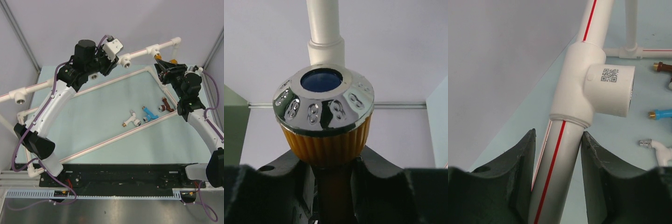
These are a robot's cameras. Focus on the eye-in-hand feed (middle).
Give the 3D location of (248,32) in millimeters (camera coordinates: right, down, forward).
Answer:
(-258, -235, 532)

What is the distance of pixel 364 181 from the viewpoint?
0.201 ft

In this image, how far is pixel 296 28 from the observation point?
0.512 meters

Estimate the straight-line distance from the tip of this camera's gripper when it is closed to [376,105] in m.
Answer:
0.827

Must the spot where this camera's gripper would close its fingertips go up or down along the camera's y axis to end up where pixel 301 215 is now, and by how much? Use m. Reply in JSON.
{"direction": "down", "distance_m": 0.025}

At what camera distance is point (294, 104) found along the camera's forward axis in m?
0.070

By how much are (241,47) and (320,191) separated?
0.640m

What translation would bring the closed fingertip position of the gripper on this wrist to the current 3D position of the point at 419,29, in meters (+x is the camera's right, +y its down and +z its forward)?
(0.231, -0.243, 0.351)

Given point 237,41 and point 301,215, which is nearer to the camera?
point 301,215

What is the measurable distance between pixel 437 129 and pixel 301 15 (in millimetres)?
695

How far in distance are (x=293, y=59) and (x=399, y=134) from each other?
611 mm

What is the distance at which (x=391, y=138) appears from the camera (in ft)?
2.970

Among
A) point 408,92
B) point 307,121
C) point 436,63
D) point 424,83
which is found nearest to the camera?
point 307,121

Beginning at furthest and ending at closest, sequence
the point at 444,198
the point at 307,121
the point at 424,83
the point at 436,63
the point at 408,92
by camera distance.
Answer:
the point at 408,92 → the point at 424,83 → the point at 436,63 → the point at 307,121 → the point at 444,198

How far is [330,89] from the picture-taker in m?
0.075

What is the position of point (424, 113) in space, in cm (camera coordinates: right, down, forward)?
(45.1, 0.8, 93.2)

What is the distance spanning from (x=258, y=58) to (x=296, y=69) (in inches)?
5.60

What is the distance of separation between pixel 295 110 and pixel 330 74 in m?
0.025

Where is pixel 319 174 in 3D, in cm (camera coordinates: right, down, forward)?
(-0.8, 2.9, 8.6)

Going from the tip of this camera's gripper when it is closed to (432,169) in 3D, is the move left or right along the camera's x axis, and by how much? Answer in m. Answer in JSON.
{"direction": "right", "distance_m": 0.021}

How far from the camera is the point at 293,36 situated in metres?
0.543

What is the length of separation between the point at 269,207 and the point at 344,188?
0.051 m

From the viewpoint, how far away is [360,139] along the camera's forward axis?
0.075 m

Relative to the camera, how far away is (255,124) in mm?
995

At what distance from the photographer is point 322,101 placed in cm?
6.8

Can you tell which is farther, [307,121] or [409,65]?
[409,65]
